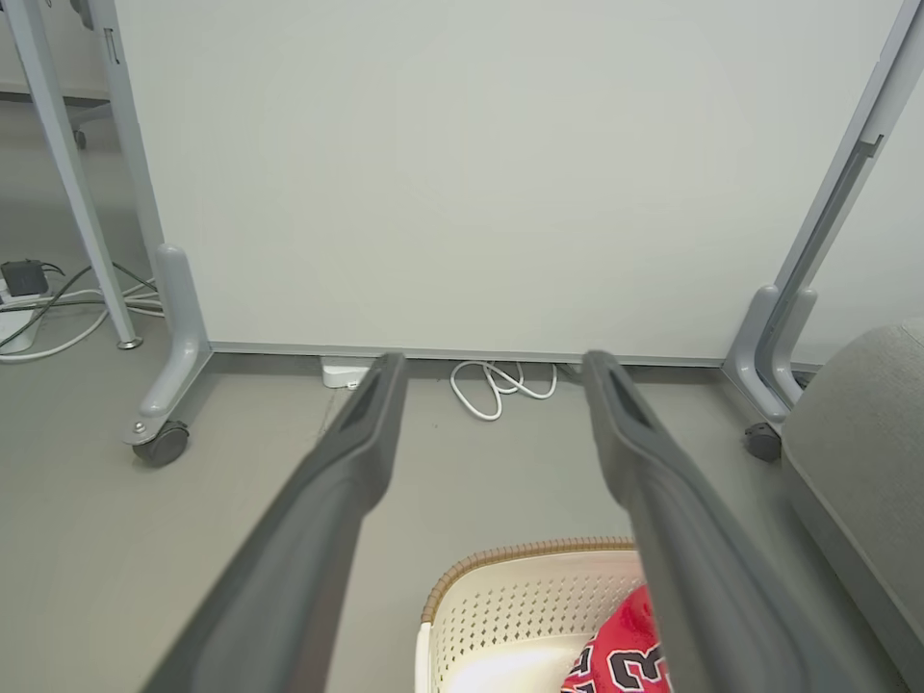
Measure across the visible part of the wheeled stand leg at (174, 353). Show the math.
Actual size ≈ 27.2 cm
Endpoints: (154, 465), (189, 272)
Size in pixels = √((189 − 154)² + (465 − 272)²) = 196 px
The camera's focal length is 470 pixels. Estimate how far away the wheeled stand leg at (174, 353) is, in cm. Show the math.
Distance = focal length × actual size ÷ size in pixels = 470 × 27.2 ÷ 196 = 65.2 cm
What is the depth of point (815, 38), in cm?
59.3
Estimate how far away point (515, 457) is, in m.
0.722
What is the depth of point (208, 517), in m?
0.573
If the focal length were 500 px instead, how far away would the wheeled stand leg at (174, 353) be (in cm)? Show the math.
Distance = focal length × actual size ÷ size in pixels = 500 × 27.2 ÷ 196 = 69.4 cm
